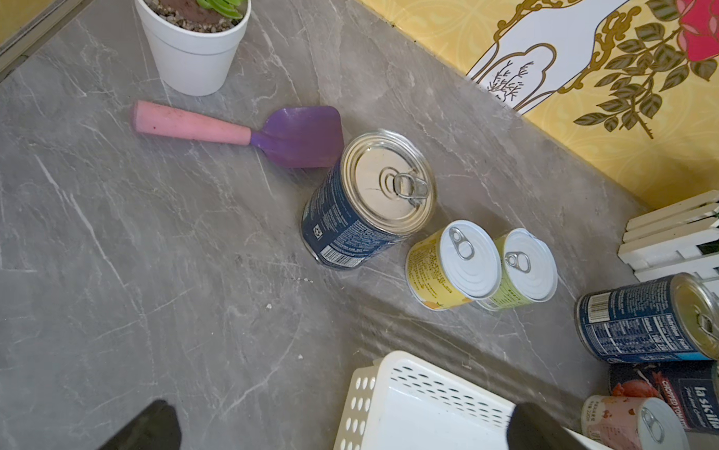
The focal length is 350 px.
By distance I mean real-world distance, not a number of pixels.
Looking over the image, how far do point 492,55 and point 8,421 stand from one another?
0.659m

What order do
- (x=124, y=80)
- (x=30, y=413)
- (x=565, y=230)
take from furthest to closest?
(x=565, y=230), (x=124, y=80), (x=30, y=413)

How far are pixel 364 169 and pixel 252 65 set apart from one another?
0.708 ft

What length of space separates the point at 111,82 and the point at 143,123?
0.235ft

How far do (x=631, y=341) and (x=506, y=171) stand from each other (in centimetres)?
24.4

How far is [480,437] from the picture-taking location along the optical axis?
356 millimetres

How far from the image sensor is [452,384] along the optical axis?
0.293m

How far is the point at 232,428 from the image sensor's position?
0.267 metres

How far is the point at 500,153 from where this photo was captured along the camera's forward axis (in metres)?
0.529

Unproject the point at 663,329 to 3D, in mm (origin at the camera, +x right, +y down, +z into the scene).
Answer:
(322, 104, 394)

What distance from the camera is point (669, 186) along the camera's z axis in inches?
25.71

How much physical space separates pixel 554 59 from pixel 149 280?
23.26 inches

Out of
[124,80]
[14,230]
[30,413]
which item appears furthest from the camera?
[124,80]

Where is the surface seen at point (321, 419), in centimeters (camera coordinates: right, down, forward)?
(-3.3, 15.6, 29.8)

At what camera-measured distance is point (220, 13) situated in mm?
285

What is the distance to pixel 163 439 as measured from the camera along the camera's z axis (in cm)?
9.1

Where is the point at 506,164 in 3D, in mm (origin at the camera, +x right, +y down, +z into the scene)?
(215, -84, 529)

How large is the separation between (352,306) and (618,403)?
0.320 metres

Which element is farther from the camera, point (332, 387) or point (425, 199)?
point (332, 387)

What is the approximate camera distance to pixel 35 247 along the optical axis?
0.808 feet

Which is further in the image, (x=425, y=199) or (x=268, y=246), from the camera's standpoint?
(x=268, y=246)

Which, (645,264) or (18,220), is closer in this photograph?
(18,220)

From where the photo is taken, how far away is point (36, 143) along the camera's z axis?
26.8 centimetres
